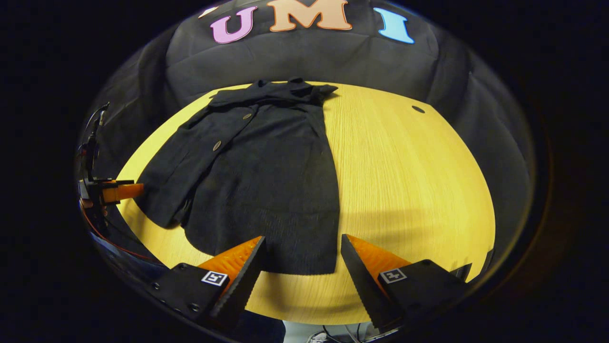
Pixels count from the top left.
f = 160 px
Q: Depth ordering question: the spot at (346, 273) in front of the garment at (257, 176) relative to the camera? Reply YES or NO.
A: YES
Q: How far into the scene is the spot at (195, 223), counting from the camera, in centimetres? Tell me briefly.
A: From the lens, the spot at (195, 223) is about 14.4 centimetres away.
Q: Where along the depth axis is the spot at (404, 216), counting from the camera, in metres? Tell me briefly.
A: The spot at (404, 216) lies at roughly 0.148 metres from the camera.
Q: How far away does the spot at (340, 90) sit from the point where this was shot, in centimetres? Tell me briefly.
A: From the viewpoint of this photo, the spot at (340, 90) is 41.6 centimetres away.
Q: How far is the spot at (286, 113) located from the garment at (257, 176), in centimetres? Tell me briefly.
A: A string stretched from the spot at (286, 113) to the garment at (257, 176) would measure 17.8 centimetres.
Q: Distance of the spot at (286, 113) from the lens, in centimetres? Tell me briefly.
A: Seen from the camera, the spot at (286, 113) lies at a depth of 27.9 centimetres.
